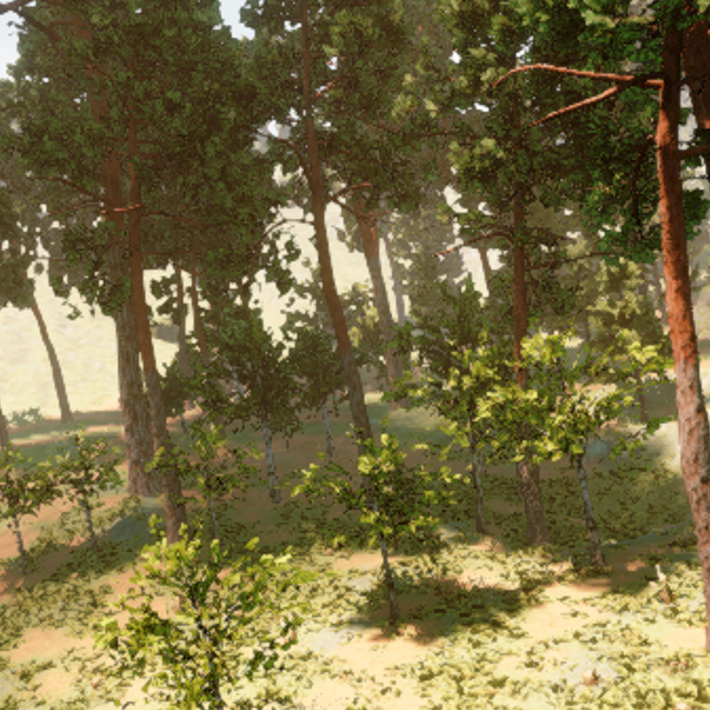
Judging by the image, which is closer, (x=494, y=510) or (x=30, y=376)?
(x=494, y=510)

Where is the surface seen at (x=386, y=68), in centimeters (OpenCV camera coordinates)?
(127, -1280, 3074)

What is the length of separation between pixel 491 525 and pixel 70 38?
130 feet

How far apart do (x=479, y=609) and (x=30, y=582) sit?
60.2 ft

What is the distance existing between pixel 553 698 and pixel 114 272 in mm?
29704

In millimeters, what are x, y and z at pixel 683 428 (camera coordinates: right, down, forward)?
(6578, 1520, 14259)

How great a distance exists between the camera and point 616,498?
31.5 meters

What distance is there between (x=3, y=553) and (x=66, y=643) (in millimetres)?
14733

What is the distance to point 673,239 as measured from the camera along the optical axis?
14.3 m

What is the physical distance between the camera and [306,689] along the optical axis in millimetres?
16187

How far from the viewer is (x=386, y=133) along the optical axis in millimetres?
31395

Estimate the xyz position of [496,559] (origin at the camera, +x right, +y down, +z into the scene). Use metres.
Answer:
(4.80, 7.15, 23.84)

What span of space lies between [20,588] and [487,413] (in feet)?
64.5

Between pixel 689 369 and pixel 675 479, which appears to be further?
pixel 675 479

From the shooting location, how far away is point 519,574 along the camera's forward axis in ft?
72.3

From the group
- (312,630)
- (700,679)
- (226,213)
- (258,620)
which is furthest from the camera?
(226,213)

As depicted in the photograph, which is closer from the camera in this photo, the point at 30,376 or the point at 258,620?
the point at 258,620

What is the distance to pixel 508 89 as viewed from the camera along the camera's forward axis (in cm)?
2206

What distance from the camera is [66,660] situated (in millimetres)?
19208

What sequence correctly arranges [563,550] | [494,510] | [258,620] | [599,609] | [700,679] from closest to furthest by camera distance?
[700,679]
[599,609]
[258,620]
[563,550]
[494,510]

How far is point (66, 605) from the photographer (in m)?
23.1

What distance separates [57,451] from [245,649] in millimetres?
33419

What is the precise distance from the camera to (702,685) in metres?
13.6
